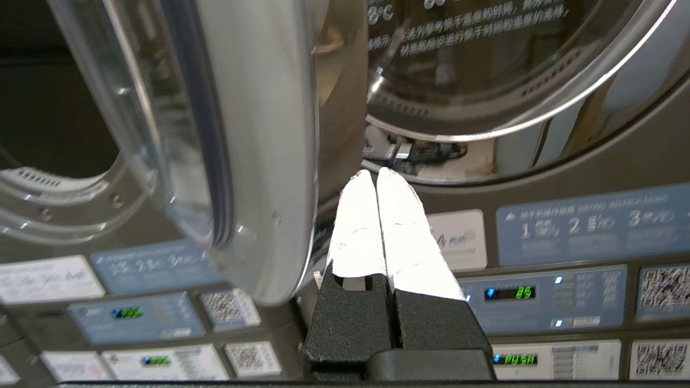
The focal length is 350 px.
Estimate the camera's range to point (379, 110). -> ~41.4 cm
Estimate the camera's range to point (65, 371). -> ~80.9 cm
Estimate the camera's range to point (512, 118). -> ~39.1 cm
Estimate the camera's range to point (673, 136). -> ~38.3 cm
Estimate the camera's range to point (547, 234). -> ~45.0 cm
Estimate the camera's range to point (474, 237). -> ~47.1 cm
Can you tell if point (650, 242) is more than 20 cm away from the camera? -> yes
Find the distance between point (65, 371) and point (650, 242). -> ~115.7 cm
